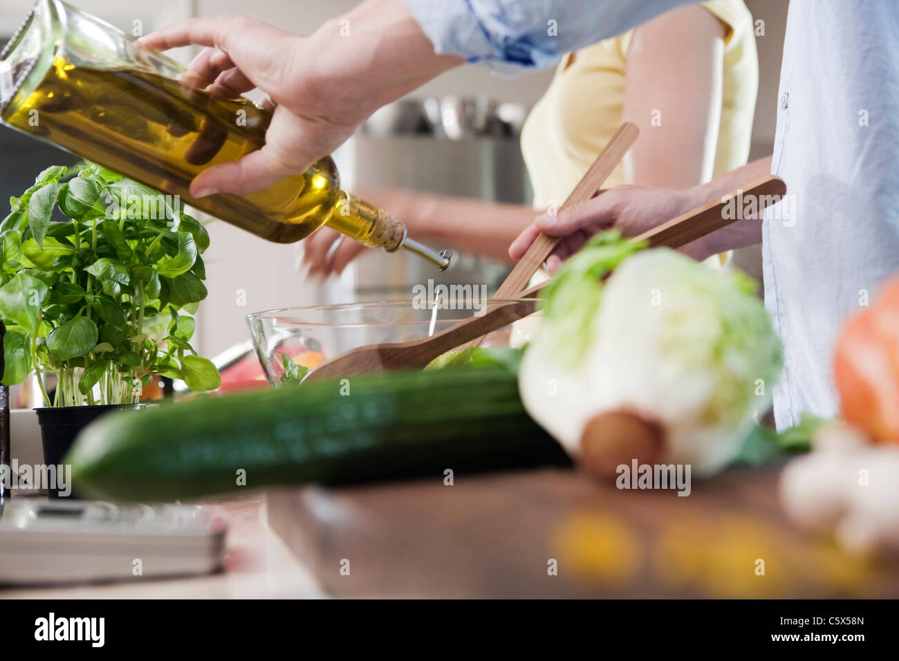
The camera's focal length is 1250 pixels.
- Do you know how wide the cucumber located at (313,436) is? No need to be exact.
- 46 millimetres.
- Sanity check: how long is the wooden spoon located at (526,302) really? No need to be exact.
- 334 millimetres.
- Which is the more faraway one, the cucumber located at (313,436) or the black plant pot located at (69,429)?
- The black plant pot.
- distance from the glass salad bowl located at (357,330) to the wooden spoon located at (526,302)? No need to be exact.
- 116 millimetres.
